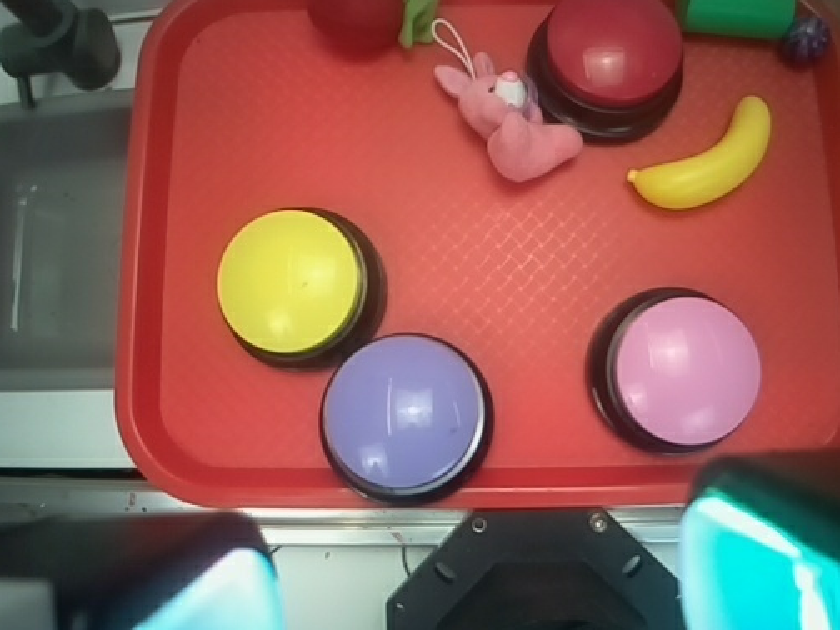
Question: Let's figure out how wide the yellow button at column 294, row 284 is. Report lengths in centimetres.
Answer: 7.2

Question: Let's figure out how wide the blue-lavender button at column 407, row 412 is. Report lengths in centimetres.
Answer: 7.6

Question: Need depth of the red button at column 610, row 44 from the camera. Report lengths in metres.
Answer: 0.280

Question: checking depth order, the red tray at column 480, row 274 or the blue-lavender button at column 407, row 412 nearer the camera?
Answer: blue-lavender button

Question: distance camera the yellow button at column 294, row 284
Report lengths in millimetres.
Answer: 263

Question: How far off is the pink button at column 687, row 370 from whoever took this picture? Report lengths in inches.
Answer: 10.4

